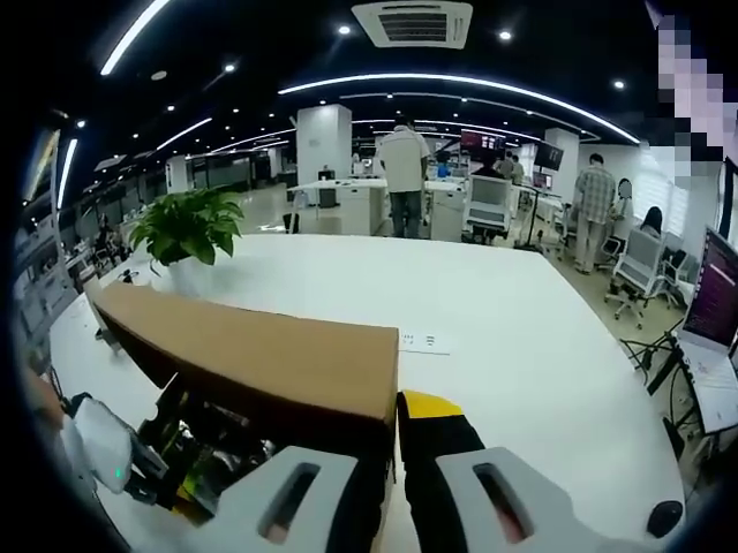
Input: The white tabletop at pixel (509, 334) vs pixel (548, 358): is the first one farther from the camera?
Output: yep
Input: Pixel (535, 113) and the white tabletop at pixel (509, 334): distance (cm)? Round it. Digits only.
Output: 593
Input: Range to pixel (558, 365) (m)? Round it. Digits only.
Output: 0.36
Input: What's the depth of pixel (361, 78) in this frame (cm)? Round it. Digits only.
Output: 287
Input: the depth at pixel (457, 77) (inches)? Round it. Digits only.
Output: 107
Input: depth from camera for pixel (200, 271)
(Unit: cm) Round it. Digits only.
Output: 53
